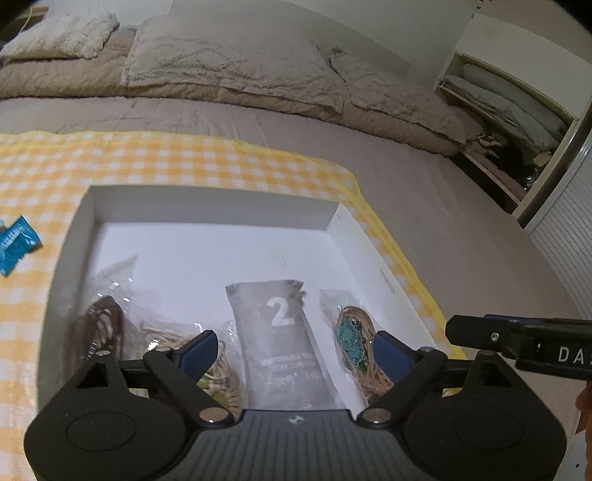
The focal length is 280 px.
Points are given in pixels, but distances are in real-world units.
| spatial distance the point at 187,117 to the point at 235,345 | 55 cm |
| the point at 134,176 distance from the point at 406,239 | 47 cm |
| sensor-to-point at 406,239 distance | 48 cm |
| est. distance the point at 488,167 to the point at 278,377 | 144 cm |
